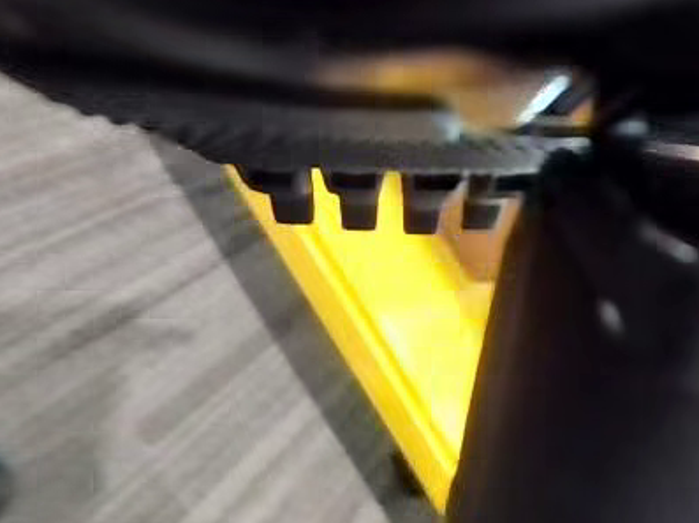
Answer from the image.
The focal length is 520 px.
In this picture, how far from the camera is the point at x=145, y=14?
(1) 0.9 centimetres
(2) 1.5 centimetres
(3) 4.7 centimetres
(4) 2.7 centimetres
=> (3)
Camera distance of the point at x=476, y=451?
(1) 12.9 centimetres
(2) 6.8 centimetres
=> (2)
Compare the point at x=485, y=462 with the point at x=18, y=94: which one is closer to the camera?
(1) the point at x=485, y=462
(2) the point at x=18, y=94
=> (1)
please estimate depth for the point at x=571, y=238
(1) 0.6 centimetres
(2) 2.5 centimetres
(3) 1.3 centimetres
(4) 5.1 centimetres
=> (4)
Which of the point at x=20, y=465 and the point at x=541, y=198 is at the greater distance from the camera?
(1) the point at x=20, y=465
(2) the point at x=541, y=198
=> (1)
